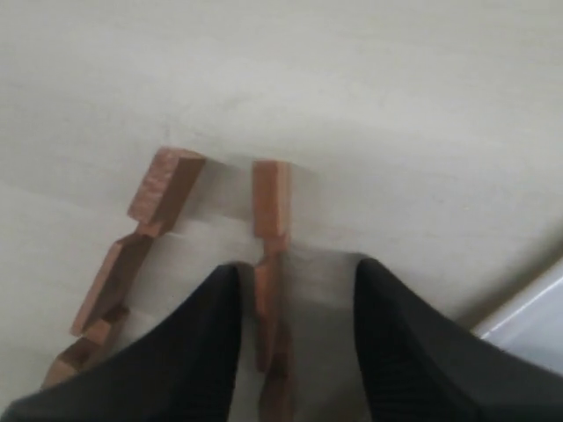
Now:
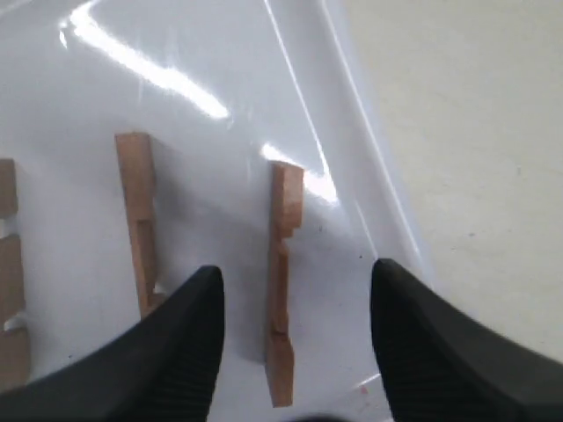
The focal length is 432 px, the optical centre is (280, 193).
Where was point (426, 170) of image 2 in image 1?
out of view
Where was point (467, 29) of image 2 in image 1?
out of view
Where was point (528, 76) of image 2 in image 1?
out of view
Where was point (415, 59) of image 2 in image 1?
out of view
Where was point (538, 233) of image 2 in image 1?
out of view
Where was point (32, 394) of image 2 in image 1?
on the gripper
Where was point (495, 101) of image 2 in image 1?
out of view
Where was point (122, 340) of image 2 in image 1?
on the gripper
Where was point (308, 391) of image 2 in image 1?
out of view
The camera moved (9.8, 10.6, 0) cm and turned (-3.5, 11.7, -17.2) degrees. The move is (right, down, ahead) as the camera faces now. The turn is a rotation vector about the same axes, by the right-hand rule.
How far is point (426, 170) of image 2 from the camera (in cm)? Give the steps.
In image 1: out of view, so can't triangulate
Estimated depth ≈ 15.4 cm
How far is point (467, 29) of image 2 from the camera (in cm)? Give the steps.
In image 1: out of view, so can't triangulate
Estimated depth ≈ 14.7 cm
